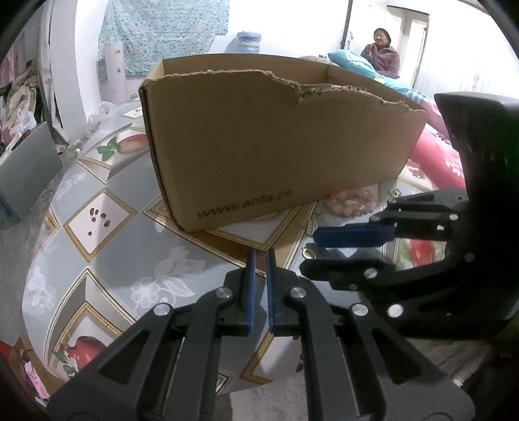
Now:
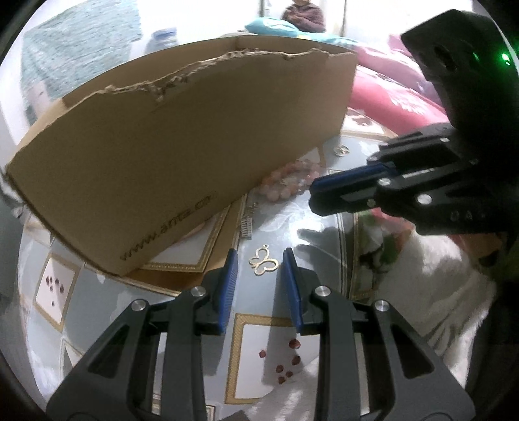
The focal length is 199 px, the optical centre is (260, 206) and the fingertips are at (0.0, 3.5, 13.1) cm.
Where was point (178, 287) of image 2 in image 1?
[240, 256]
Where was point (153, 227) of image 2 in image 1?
[238, 199]
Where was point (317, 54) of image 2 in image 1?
[401, 106]
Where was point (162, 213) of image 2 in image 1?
[251, 191]
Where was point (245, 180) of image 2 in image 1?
[318, 191]
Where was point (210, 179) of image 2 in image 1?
[300, 179]
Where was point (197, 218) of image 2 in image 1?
[274, 206]
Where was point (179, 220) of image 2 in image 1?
[261, 202]
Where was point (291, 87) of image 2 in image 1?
[378, 129]
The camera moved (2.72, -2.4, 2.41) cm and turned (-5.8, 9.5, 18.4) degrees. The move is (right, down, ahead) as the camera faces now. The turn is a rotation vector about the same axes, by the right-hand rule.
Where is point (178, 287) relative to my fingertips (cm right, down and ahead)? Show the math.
In image 1: (240, 256)
Lens distortion: too large to triangulate
Depth ≈ 11.6 cm
Right of the camera ≈ -5.4 cm
Down from the camera ≈ 5.4 cm
From the fingertips = (right, down, depth) - fingertips = (-5.4, 5.4, 11.6) - (0.0, 3.5, 13.1) = (-5.4, 1.9, -1.5) cm
Between the fingers? no
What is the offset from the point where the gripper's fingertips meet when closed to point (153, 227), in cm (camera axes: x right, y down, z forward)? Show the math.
In image 1: (238, 199)
Lens distortion: too large to triangulate
Depth ≈ 11.2 cm
Right of the camera ≈ -6.8 cm
Down from the camera ≈ 1.4 cm
From the fingertips = (right, down, depth) - fingertips = (-6.8, 1.4, 11.2) - (0.0, 3.5, 13.1) = (-6.8, -2.1, -1.9) cm
Between the fingers? no
